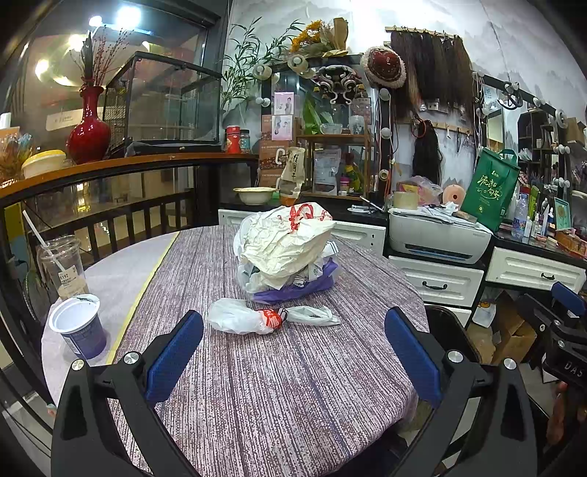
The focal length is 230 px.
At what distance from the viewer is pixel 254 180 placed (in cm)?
133.9

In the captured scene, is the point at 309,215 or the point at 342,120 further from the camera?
the point at 342,120

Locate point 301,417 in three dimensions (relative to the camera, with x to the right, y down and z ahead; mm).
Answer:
(6, 159, 166)

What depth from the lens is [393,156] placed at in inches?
38.63

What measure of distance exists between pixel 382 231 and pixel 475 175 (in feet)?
1.711

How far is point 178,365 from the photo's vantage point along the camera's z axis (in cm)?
7.9

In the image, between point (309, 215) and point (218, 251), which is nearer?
point (309, 215)

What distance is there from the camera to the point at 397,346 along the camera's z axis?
0.093m

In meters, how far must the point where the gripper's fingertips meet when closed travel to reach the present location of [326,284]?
0.265

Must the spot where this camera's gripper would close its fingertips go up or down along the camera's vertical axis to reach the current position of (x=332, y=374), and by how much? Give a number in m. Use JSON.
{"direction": "down", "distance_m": 0.106}

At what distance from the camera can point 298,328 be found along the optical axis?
295mm

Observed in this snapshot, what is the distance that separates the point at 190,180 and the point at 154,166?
87.6cm

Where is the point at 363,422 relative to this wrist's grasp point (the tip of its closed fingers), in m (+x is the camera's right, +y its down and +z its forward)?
(0.064, 0.129, 0.024)

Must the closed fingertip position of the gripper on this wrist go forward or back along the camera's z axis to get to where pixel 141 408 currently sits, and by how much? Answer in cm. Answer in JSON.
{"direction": "back", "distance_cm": 8.9}

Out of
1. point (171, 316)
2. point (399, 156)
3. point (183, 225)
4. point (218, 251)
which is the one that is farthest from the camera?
point (183, 225)

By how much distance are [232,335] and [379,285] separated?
284 millimetres

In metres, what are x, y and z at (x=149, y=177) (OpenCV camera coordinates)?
(-0.979, -0.470, 1.248)

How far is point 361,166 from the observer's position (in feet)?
3.406

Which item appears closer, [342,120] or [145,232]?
[342,120]

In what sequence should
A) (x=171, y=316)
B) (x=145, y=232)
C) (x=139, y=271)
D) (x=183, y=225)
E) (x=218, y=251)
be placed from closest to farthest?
(x=171, y=316) < (x=139, y=271) < (x=218, y=251) < (x=145, y=232) < (x=183, y=225)

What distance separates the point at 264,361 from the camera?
0.236m

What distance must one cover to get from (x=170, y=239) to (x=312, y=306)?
530mm

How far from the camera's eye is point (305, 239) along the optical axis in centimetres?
28.4

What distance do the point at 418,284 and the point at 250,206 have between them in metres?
0.809

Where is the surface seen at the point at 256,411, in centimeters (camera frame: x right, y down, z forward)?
(-3.6, 15.6, 17.0)

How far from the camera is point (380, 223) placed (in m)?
0.801

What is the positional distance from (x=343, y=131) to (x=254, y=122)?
2.010 feet
